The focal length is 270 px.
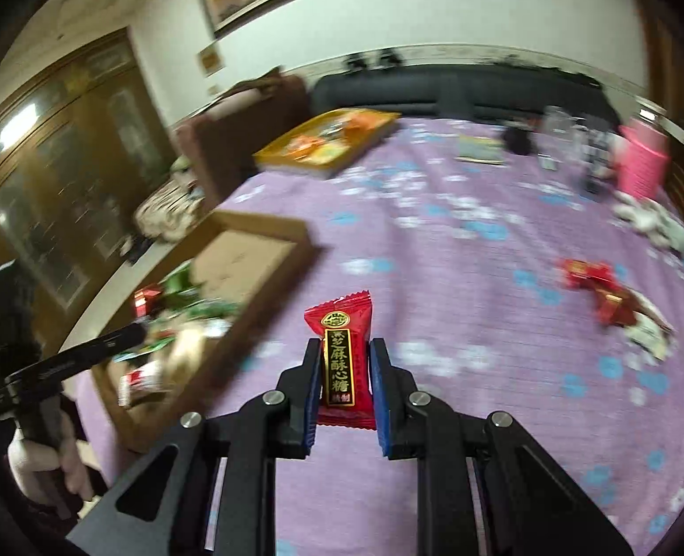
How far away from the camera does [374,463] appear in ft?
0.487

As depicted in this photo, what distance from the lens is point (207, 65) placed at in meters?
1.656

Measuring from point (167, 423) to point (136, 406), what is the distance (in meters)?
0.089

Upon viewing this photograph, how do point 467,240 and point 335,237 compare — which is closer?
point 467,240

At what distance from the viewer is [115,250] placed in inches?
85.18

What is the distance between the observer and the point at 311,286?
27.4 cm

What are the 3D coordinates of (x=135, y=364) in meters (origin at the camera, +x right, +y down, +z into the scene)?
(-0.249, 0.104, 0.245)

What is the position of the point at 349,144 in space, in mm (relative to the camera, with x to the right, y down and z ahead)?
(14, -251, 466)

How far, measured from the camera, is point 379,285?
25.3 cm

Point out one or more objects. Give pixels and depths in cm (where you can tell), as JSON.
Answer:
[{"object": "pink cup", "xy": [643, 165]}, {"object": "box", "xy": [258, 236], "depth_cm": 36.0}, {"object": "yellow tray", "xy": [325, 143], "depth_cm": 48.7}]

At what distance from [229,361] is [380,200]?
0.266m

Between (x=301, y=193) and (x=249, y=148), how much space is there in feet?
3.887

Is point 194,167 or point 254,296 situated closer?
point 254,296

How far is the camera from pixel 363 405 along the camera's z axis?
0.330ft

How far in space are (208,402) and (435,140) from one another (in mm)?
557

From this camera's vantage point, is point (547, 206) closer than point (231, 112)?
Yes

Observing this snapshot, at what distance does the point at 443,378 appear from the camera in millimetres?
179

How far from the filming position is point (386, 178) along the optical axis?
390 millimetres
